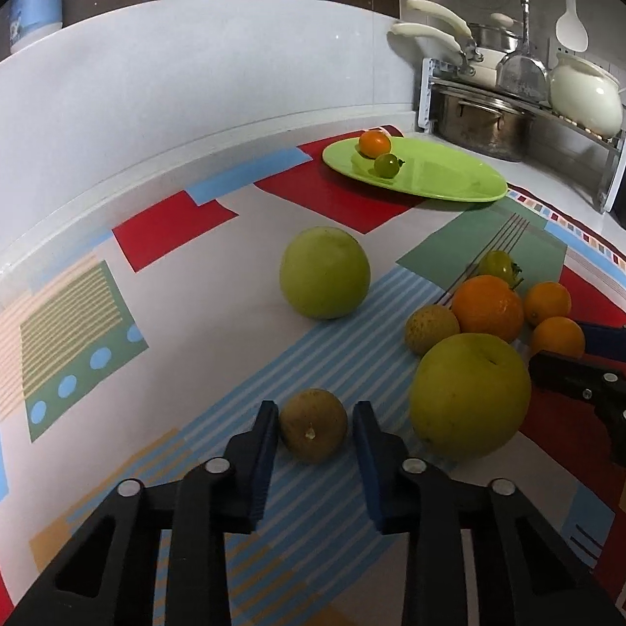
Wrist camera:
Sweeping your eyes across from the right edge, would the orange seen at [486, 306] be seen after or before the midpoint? before
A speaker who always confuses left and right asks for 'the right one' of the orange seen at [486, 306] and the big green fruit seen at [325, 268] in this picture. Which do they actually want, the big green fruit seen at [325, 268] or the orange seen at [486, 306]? the big green fruit
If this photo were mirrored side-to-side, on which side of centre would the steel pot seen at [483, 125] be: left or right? left
